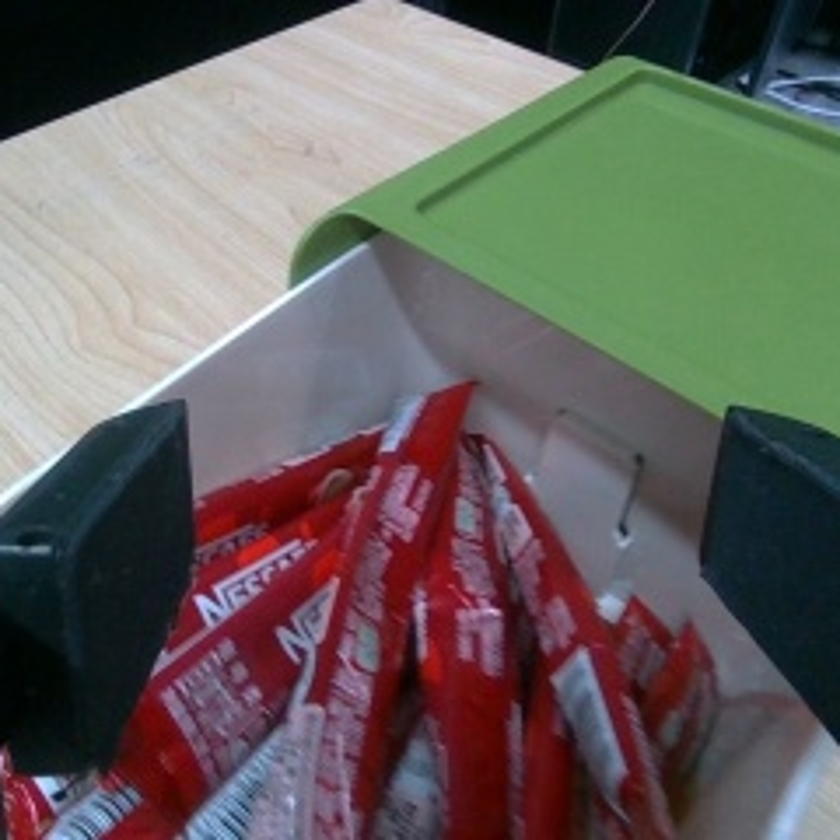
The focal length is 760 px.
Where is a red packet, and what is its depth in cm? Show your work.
Position in the image: (579, 656)
Opposite edges: (539, 654), (608, 628)
Size in pixels = √((608 - 539)² + (654 - 628)²) = 74 px
Physical size ≈ 1.4 cm
Depth = focal length × physical size / size in pixels = 760 × 1.4 / 74 = 14.4 cm
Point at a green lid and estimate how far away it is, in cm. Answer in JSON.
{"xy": [799, 271], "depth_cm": 16.9}
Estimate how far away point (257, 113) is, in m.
0.479
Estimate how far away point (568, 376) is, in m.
0.193
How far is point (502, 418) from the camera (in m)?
0.222
